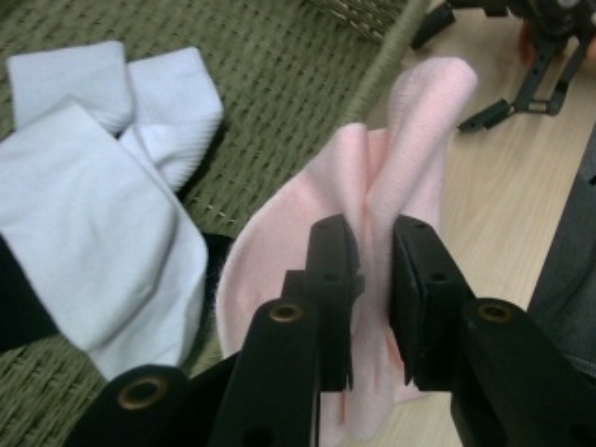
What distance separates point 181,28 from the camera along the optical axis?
30.1 centimetres

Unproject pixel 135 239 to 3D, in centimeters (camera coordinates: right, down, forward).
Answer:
(-8.9, 0.9, 22.8)

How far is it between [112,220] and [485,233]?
255mm

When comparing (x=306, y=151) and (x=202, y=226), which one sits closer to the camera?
(x=202, y=226)

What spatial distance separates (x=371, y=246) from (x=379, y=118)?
8.86 inches

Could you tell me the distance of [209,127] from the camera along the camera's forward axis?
0.867 feet

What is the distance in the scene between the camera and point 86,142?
0.786 feet

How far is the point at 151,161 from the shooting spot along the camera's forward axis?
0.807 feet

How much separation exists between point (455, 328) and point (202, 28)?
0.981 ft

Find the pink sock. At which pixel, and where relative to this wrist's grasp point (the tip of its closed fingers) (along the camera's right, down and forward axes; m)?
[401, 159], offset (0.009, -0.024, -0.005)

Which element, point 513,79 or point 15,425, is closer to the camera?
point 15,425

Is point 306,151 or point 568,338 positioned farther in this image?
point 568,338

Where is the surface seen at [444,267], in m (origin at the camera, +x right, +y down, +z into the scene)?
(0.029, 0.009, 0.079)

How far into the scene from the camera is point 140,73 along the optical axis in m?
0.277

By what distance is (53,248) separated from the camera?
0.225 meters

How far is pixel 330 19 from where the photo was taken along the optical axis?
0.321m

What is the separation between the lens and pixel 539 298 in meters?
0.385
